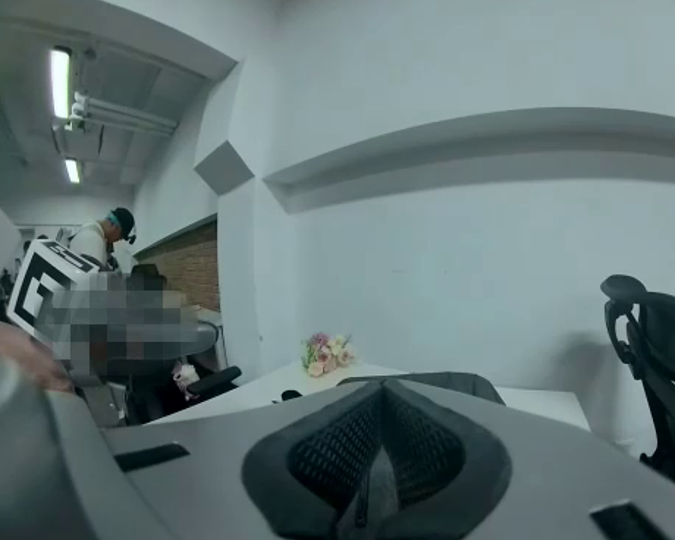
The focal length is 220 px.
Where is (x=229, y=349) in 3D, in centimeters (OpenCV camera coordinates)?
(-63.4, 45.3, 123.0)

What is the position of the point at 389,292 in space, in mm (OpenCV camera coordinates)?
(193, 86, 813)

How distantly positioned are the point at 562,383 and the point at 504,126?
855 millimetres

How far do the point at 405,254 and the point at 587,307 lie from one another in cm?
63.9

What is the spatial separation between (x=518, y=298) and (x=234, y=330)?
1306 millimetres

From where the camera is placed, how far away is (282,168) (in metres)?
0.923

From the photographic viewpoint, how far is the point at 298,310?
3.671ft

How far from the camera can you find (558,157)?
1.415 ft

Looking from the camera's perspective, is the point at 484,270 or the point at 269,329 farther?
the point at 269,329

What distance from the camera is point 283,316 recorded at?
3.602 ft

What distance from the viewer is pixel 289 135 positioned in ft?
2.936

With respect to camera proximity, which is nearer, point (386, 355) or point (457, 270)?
point (457, 270)

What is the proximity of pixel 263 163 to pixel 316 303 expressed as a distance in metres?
0.704

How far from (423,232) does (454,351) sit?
1.429ft

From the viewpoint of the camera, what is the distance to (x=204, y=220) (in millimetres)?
1585

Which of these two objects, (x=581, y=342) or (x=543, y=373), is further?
(x=543, y=373)

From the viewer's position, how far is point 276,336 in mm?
1066

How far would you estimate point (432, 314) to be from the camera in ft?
2.349

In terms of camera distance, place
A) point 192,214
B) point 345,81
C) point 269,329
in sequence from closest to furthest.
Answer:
point 345,81 < point 269,329 < point 192,214

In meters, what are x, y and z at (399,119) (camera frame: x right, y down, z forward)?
(0.176, -0.474, 0.596)

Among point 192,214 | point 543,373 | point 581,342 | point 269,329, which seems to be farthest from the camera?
point 192,214

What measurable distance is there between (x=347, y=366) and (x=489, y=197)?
69.7cm

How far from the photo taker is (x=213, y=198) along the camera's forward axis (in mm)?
1410
